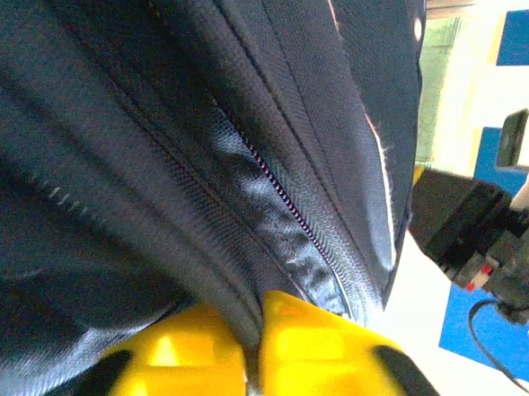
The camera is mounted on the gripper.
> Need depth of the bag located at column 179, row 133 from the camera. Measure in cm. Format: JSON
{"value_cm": 6.9}
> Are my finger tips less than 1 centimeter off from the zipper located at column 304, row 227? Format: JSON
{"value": false}
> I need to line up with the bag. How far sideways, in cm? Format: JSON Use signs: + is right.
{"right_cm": -1.5}
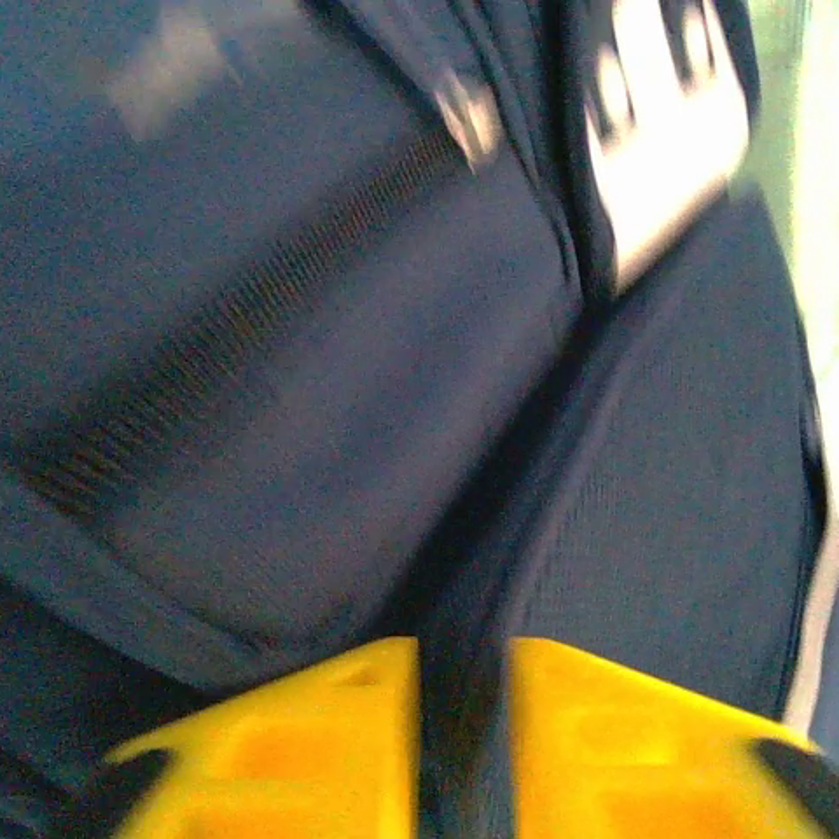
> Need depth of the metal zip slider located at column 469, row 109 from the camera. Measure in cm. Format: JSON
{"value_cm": 11.7}
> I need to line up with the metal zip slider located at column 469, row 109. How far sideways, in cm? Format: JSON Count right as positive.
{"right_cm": 0.1}
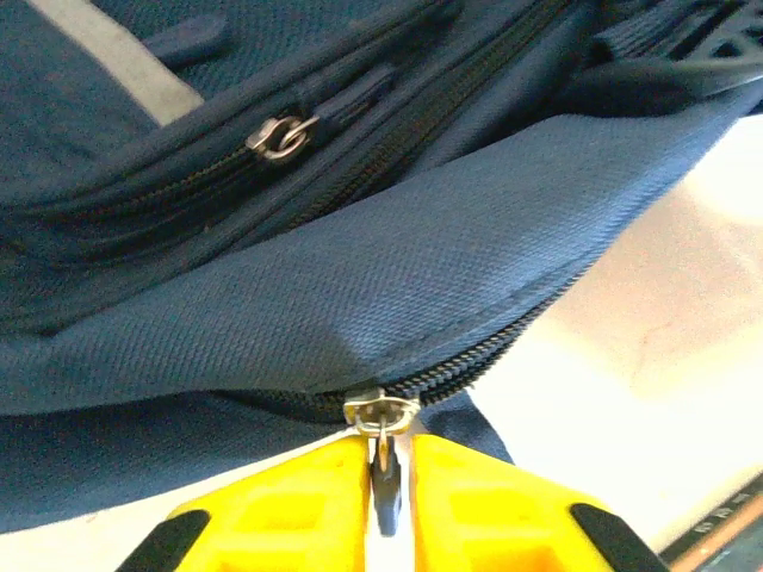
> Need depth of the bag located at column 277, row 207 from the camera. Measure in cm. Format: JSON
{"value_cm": 14.0}
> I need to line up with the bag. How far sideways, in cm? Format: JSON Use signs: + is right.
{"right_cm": -3.3}
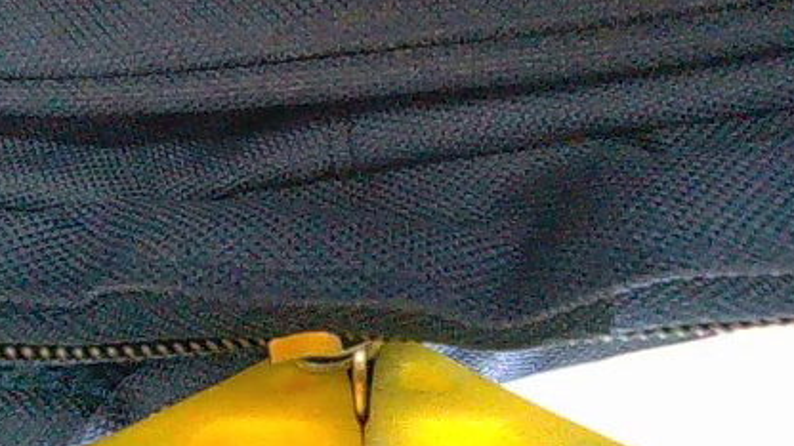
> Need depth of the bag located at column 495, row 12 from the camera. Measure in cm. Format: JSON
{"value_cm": 8.8}
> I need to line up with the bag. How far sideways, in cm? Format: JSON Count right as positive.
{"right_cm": 1.5}
